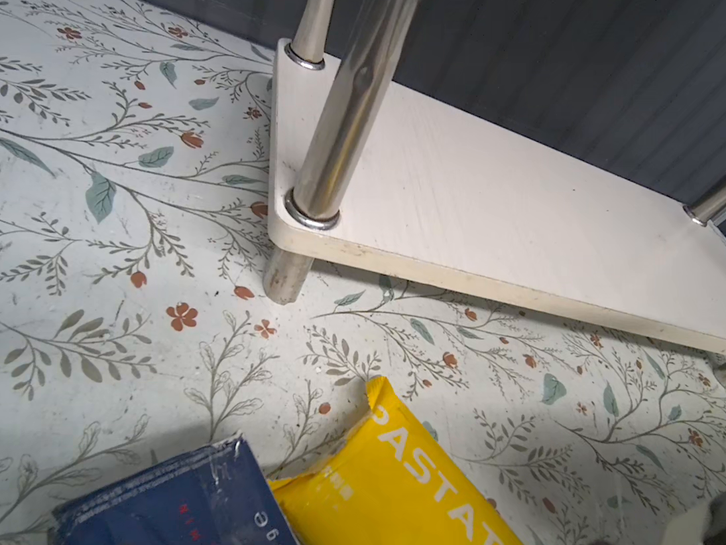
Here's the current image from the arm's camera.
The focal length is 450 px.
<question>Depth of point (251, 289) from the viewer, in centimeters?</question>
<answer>About 27 cm</answer>
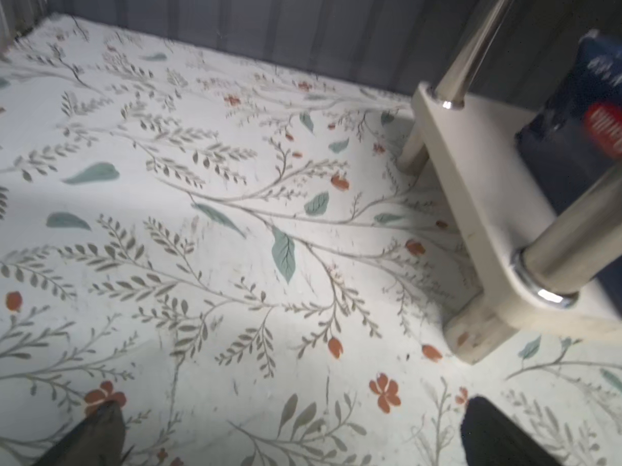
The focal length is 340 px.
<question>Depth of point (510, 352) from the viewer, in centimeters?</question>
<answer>About 22 cm</answer>
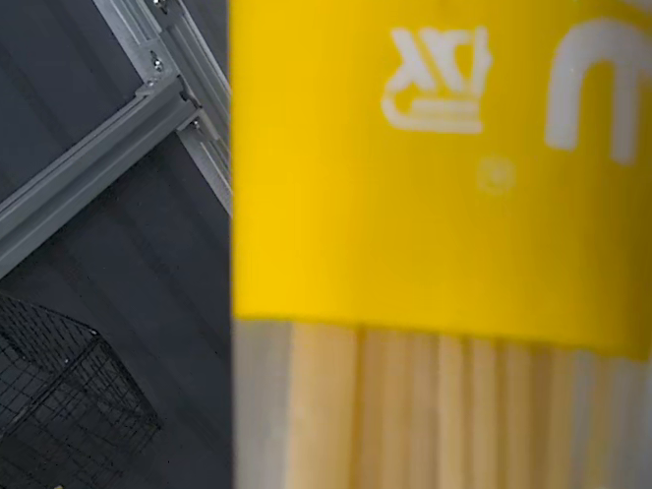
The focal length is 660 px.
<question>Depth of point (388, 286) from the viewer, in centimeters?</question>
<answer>About 5 cm</answer>
